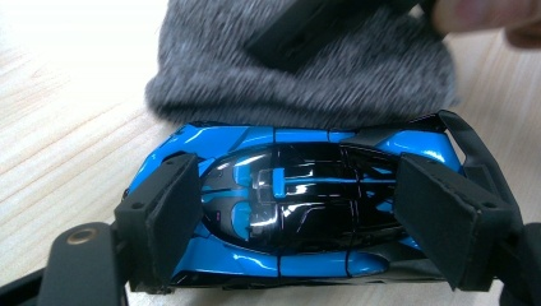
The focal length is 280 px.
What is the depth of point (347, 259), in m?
0.091
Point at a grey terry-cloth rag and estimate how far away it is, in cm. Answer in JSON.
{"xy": [377, 79], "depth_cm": 11.5}
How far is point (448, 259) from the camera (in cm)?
6.6
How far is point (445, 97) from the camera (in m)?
0.116
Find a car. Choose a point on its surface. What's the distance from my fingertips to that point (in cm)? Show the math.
Where the fingertips would meet: pixel (294, 171), depth ≈ 11.4 cm
Car: pixel (299, 226), depth ≈ 8.5 cm
Forward = object depth − fingertip depth = 8.5 − 11.4 = -2.9 cm
Right of the fingertips ≈ -0.1 cm
Down from the fingertips ≈ 1.5 cm
Straight-line distance = √(forward² + right² + down²) = √((-2.9)² + (-0.1)² + 1.5²) = 3.3 cm
